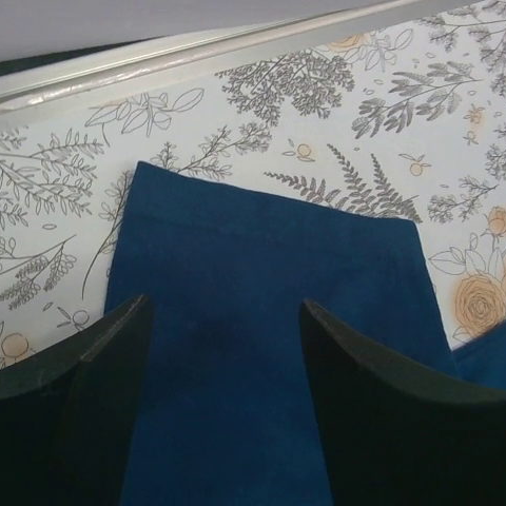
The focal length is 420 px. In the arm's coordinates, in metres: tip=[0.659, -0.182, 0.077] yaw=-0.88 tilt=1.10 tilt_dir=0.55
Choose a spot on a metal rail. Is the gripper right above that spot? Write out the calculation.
Metal rail: pixel (108, 63)
Where the gripper would land: (193, 315)
Gap right in the picture ~ -0.048 m
Gap up in the picture ~ 0.128 m
Picture right, in the arm's axes = (cos(yaw), sin(yaw)) = (cos(-0.88), sin(-0.88)) = (0.637, -0.771)
Picture up, in the arm's axes = (-sin(yaw), cos(yaw)) = (0.771, 0.637)
Move = gap right * picture right + gap up * picture up = -0.048 * (0.637, -0.771) + 0.128 * (0.771, 0.637) = (0.068, 0.119) m
New position = tip + move = (0.659, -0.182) + (0.068, 0.119) = (0.727, -0.063) m
Distance to move = sqrt(0.068**2 + 0.119**2) = 0.137 m
Lined up (within 0.02 m)? 0.137 >= 0.02, so no
